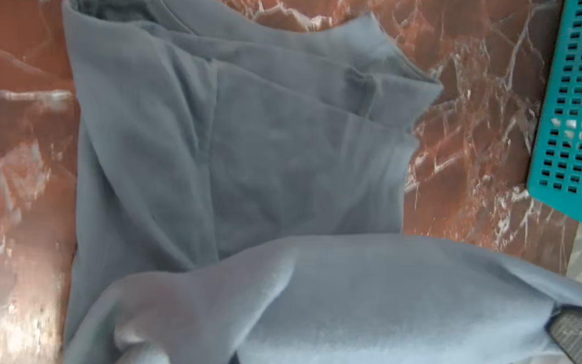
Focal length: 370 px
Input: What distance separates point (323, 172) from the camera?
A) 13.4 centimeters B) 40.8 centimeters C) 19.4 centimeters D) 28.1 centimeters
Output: D
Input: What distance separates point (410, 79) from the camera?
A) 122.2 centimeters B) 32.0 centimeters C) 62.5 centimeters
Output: B
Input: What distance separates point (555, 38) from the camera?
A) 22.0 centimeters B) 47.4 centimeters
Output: B
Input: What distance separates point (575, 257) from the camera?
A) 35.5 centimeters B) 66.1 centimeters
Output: B
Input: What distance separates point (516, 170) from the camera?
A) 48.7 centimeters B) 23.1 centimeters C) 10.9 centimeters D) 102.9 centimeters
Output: A
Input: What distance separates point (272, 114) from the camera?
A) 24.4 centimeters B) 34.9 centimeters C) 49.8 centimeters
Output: A
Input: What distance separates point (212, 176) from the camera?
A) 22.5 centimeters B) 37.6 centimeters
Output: A
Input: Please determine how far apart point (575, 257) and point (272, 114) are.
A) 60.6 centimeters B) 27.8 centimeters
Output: A
